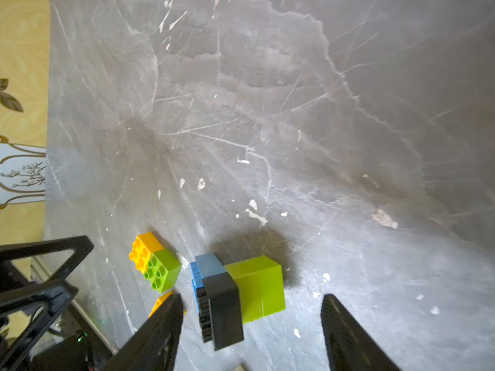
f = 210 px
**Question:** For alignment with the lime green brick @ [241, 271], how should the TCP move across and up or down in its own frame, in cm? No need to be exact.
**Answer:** left by 1 centimetre; down by 3 centimetres

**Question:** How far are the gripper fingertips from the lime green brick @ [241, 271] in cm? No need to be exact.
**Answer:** approx. 6 centimetres

